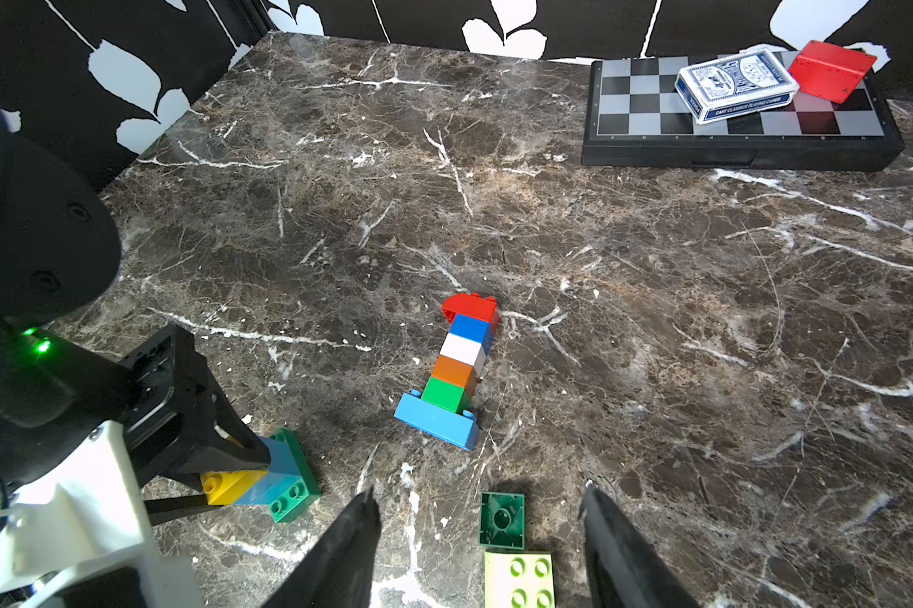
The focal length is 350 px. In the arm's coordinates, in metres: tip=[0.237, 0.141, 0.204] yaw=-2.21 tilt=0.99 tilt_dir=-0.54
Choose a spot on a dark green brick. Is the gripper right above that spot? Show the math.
Dark green brick: pixel (501, 518)
Spot straight below the gripper: (517, 515)
Offset right in the picture ≈ -0.012 m
Offset up in the picture ≈ -0.003 m
Picture right, in the arm's axes = (cos(yaw), sin(yaw)) = (cos(-2.21), sin(-2.21)) = (-0.597, -0.803)
Picture up, in the arm's axes = (-sin(yaw), cos(yaw)) = (0.803, -0.597)
Move = offset right × picture right + offset up × picture up = -0.012 × (-0.597, -0.803) + (-0.003) × (0.803, -0.597) = (0.005, 0.011) m
New position = tip + move = (0.237, 0.141) + (0.005, 0.011) = (0.242, 0.152) m
Length of the move = √(0.005² + 0.011²) = 0.012 m
Lined up (within 0.02 m)? 0.012 < 0.02, so yes
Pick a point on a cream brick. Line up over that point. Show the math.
Cream brick: pixel (520, 579)
Spot straight below the gripper: (517, 515)
Offset right in the picture ≈ 0.000 m
Offset up in the picture ≈ -0.035 m
Picture right, in the arm's axes = (cos(yaw), sin(yaw)) = (cos(-2.21), sin(-2.21)) = (-0.597, -0.803)
Picture up, in the arm's axes = (-sin(yaw), cos(yaw)) = (0.803, -0.597)
Move = offset right × picture right + offset up × picture up = 0.000 × (-0.597, -0.803) + (-0.035) × (0.803, -0.597) = (-0.028, 0.021) m
New position = tip + move = (0.237, 0.141) + (-0.028, 0.021) = (0.209, 0.162) m
Length of the move = √((-0.028)² + 0.021²) = 0.035 m
Lined up already (within 0.02 m)? 0.035 ≥ 0.02, so no
